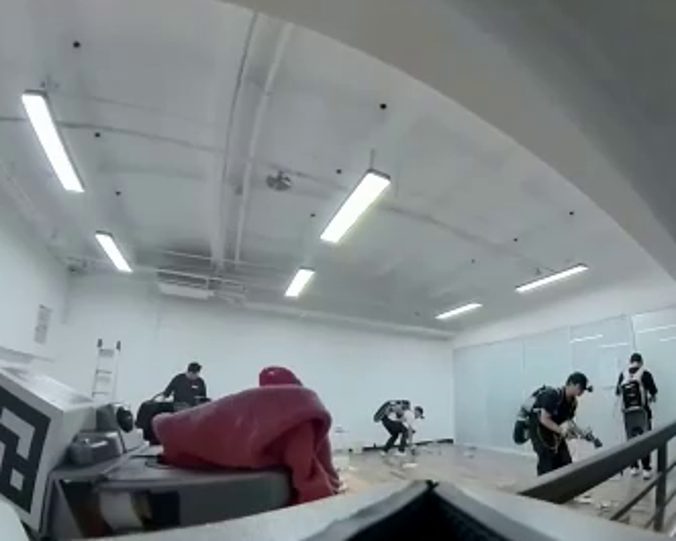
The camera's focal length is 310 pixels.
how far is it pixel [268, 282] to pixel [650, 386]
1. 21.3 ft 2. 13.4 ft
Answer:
1.
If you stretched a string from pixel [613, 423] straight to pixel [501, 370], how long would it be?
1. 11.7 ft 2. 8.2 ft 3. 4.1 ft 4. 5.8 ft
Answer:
2.
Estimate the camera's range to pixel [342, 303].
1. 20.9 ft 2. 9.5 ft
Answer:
1.
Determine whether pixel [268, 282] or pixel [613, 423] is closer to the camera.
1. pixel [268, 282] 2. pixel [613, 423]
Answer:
2.
